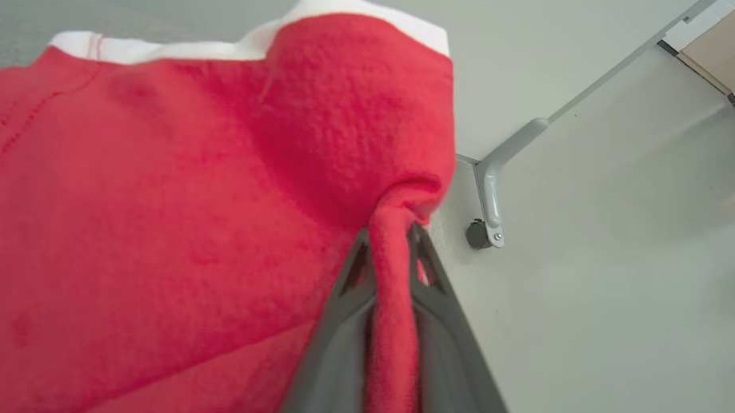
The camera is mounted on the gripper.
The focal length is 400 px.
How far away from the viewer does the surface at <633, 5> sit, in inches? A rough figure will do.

That's 21 in.

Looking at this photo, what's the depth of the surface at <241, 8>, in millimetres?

The surface at <241, 8> sits about 529 mm away.

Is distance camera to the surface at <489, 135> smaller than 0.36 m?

Nope

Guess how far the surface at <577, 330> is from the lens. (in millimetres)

It's about 840 mm away.

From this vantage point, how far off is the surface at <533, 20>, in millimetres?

That's 564 mm.

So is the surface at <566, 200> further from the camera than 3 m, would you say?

Nope

